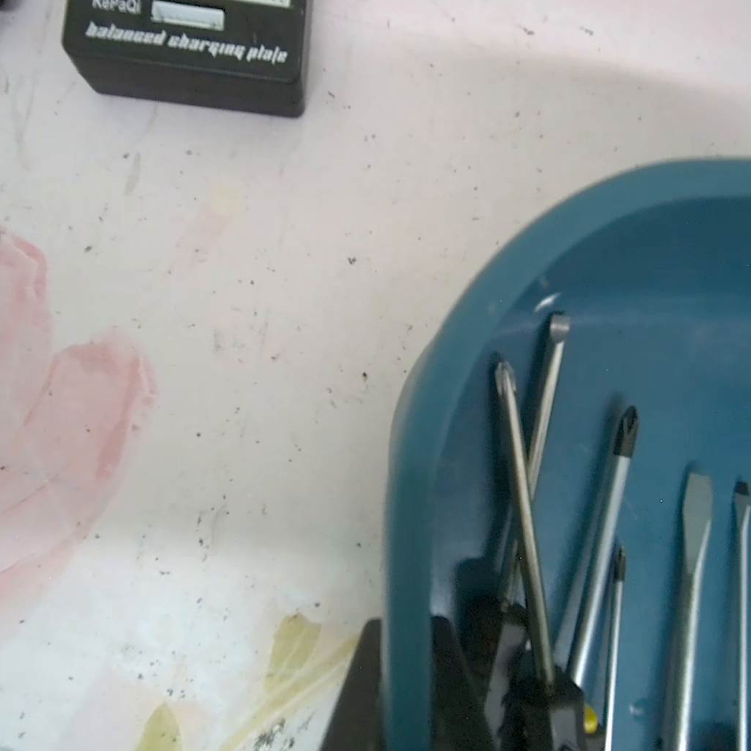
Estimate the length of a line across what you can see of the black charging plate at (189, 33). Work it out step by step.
Real size ≈ 6.9 cm
Edge pixels: (65, 13), (307, 31)
Apparent size = √((307 - 65)² + (31 - 13)²) = 243 px
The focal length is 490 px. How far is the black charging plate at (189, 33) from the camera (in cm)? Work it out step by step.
Depth = focal length × real size / apparent size = 490 × 6.9 / 243 = 13.9 cm
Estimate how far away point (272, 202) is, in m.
0.158
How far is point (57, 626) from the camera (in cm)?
13.9
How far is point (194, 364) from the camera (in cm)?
15.1
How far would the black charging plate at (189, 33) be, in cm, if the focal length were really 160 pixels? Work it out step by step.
Depth = focal length × real size / apparent size = 160 × 6.9 / 243 = 4.5 cm
